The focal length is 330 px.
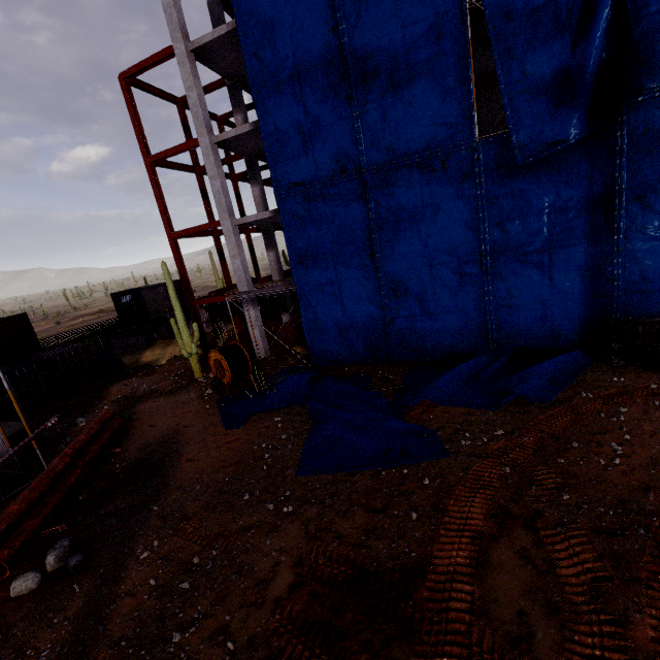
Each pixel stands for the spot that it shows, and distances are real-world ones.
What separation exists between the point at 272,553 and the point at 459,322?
10481 millimetres

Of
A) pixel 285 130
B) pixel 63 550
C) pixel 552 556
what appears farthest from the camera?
pixel 285 130

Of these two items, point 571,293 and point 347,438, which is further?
point 571,293

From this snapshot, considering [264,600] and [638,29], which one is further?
[638,29]

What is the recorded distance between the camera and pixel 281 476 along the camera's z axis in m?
8.81

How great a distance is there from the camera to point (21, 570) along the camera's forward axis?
24.5ft

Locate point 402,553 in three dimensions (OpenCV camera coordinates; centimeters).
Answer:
(138, 424, 627)

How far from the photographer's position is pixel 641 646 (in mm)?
4242

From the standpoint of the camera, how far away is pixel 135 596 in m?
6.35

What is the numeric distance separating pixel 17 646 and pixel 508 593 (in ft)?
27.8

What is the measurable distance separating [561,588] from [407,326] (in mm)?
9984

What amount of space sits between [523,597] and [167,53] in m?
23.0

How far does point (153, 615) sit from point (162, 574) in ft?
2.53

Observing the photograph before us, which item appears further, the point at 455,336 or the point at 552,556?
the point at 455,336

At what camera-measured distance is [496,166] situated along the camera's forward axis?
11.4m

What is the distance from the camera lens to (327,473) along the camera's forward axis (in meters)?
8.55

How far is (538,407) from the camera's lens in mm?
9516

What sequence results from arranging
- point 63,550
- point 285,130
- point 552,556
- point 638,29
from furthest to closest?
point 285,130 → point 638,29 → point 63,550 → point 552,556

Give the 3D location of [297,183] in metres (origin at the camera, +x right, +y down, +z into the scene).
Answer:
(-1.36, -6.13, 13.77)

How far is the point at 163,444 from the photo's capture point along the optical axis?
11727mm

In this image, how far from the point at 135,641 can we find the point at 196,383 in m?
12.5

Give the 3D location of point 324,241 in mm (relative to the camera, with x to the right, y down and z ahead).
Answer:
(-244, -3787, 14172)

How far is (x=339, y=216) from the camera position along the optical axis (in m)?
13.6
